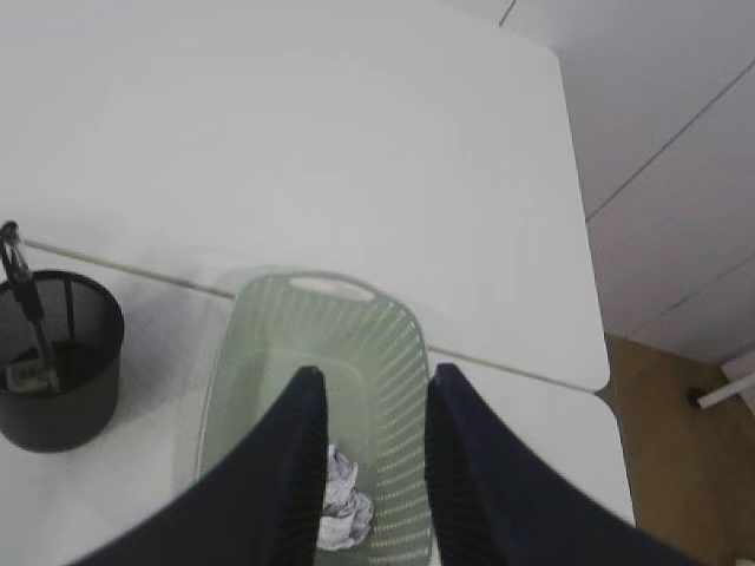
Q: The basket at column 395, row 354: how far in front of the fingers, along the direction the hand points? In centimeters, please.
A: 30.2 cm
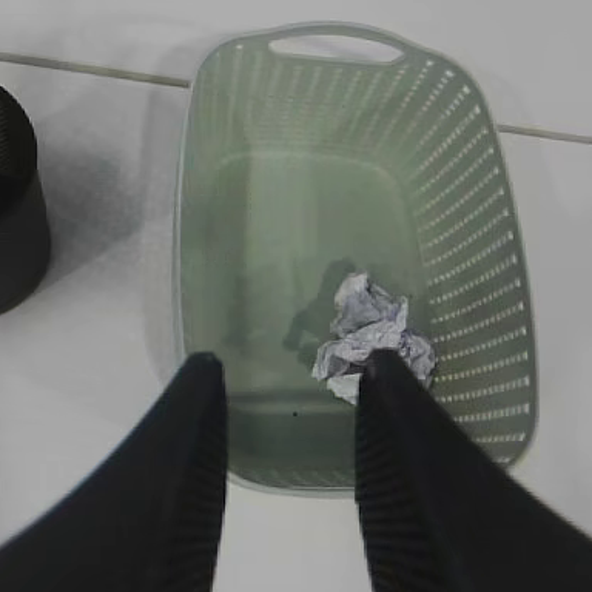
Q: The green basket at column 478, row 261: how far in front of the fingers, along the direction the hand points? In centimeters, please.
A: 23.3 cm
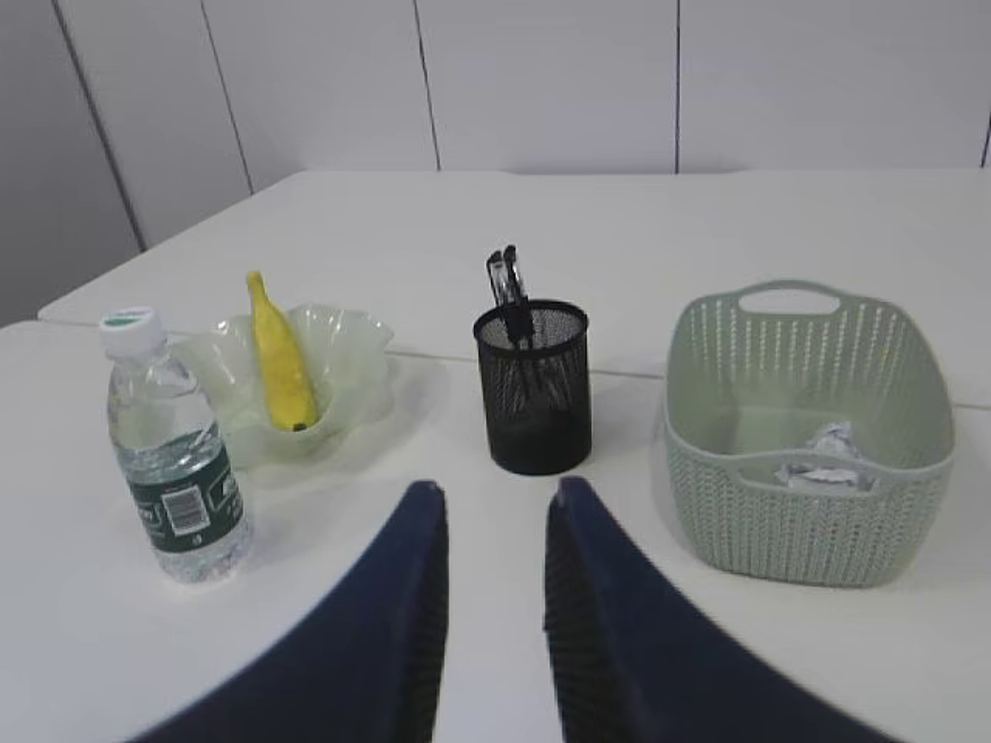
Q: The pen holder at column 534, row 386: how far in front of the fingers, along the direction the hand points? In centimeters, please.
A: 35.8 cm
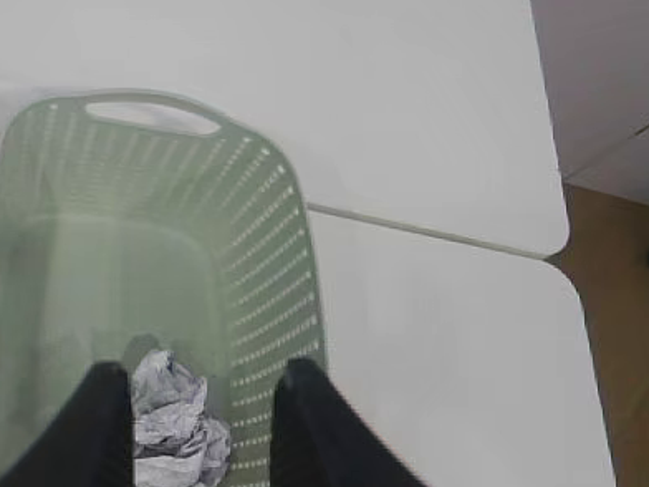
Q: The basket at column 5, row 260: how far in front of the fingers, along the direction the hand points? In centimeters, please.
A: 27.8 cm
